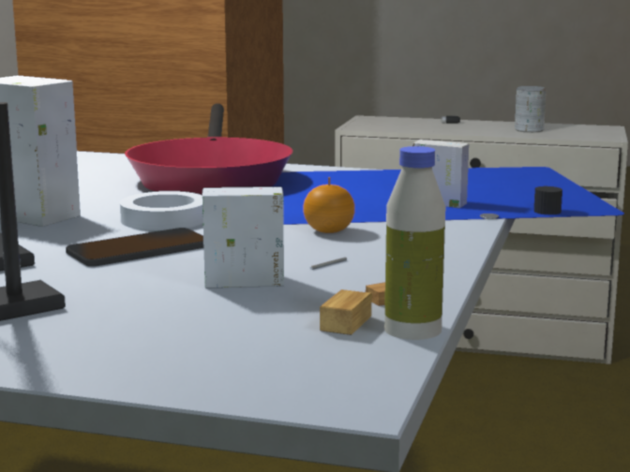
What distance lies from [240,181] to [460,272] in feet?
1.429

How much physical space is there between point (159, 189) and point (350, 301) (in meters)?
0.587

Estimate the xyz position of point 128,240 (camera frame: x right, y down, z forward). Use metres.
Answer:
(-0.210, 0.005, 1.182)

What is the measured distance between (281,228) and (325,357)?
20.4 centimetres

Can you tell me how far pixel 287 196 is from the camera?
1430 millimetres

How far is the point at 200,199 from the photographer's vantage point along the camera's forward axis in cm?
130.6

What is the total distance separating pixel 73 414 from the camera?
789 mm

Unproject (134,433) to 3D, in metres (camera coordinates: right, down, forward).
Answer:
(-0.134, 0.146, 0.778)

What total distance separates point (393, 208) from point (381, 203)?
510 millimetres

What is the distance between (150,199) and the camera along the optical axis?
133.2 cm

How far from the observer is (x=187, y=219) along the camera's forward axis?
1.265m

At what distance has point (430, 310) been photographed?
2.931ft

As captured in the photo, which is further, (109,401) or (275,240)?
(275,240)

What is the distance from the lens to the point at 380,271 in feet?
3.586

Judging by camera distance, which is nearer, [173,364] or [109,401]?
[109,401]

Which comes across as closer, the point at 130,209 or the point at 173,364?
the point at 173,364

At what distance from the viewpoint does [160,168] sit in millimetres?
1409
